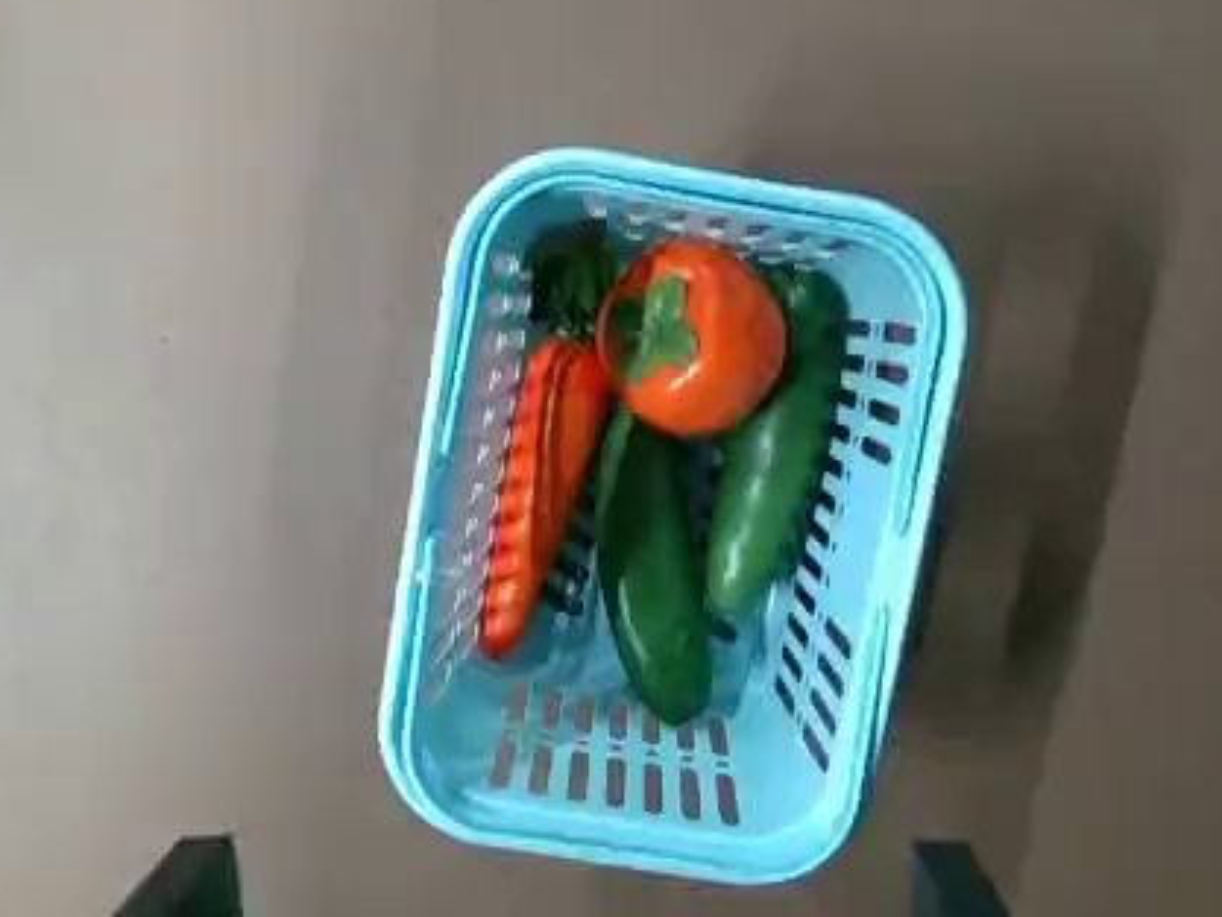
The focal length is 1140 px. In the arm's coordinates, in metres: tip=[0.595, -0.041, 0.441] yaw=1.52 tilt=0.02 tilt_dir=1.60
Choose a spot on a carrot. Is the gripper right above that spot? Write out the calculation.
Carrot: pixel (567, 391)
Where the gripper would land: (616, 471)
Offset right in the picture ≈ -0.023 m
Offset up in the picture ≈ 0.040 m
Picture right, in the arm's axes = (cos(yaw), sin(yaw)) = (cos(1.52), sin(1.52)) = (0.051, 0.999)
Picture up, in the arm's axes = (-sin(yaw), cos(yaw)) = (-0.999, 0.051)
Move = offset right × picture right + offset up × picture up = -0.023 × (0.051, 0.999) + 0.040 × (-0.999, 0.051) = (-0.041, -0.021) m
Goal = tip + move = (0.595, -0.041) + (-0.041, -0.021) = (0.554, -0.062) m
Distance to move = √((-0.041)² + (-0.021)²) = 0.046 m
Lined up (within 0.02 m)? 0.046 ≥ 0.02, so no
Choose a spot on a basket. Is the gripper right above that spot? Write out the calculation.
Basket: pixel (528, 754)
Where the gripper would land: (616, 471)
Offset right in the picture ≈ -0.040 m
Offset up in the picture ≈ -0.121 m
Picture right, in the arm's axes = (cos(yaw), sin(yaw)) = (cos(1.52), sin(1.52)) = (0.051, 0.999)
Picture up, in the arm's axes = (-sin(yaw), cos(yaw)) = (-0.999, 0.051)
Move = offset right × picture right + offset up × picture up = -0.040 × (0.051, 0.999) + (-0.121) × (-0.999, 0.051) = (0.119, -0.046) m
Goal = tip + move = (0.595, -0.041) + (0.119, -0.046) = (0.714, -0.087) m
Distance to move = √(0.119² + (-0.046)²) = 0.128 m
Lined up (within 0.02 m)? 0.128 ≥ 0.02, so no
